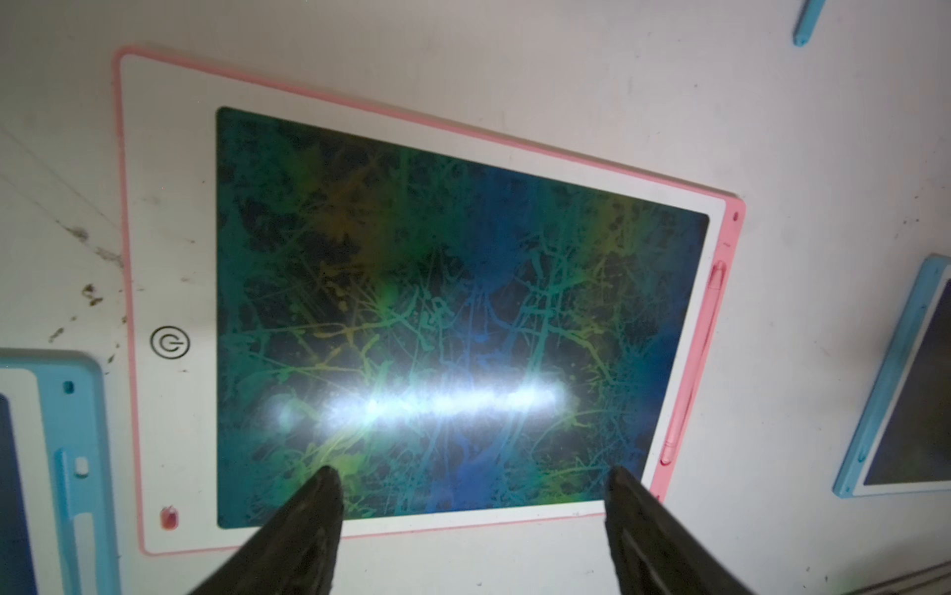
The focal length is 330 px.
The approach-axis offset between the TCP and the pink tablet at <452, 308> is 3.0in.
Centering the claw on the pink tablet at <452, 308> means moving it 0.4in to the left and 0.4in up.
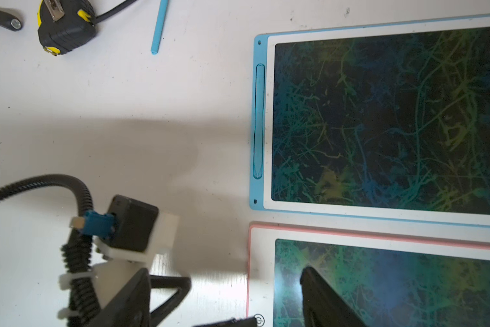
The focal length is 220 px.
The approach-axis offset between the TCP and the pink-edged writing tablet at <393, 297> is 2.9in.
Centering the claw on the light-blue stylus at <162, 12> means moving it 3.0in to the left and 4.8in up.
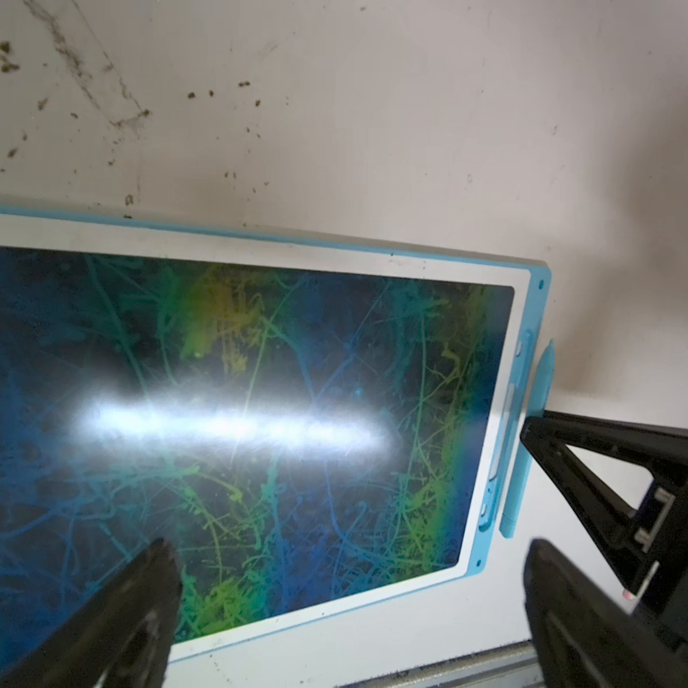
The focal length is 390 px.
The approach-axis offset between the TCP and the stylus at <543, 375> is 5.2in.
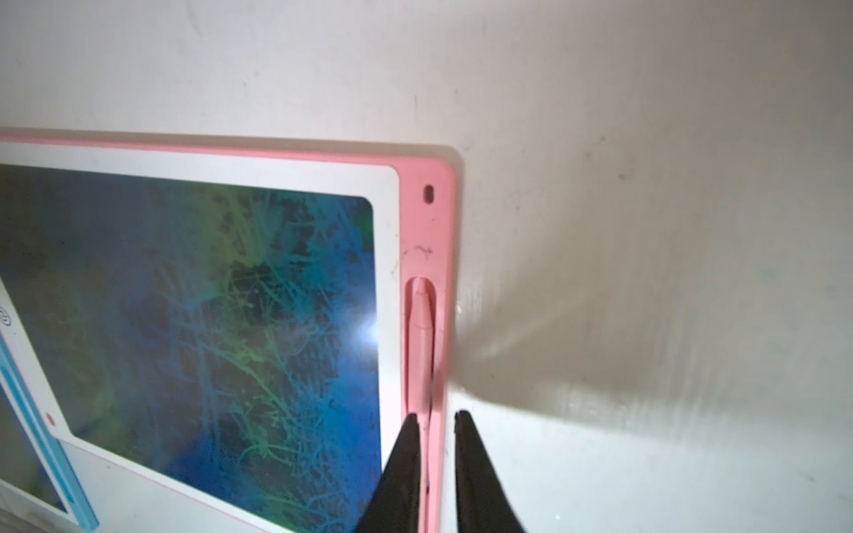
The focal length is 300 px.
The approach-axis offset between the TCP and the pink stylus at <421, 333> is 0.6in.
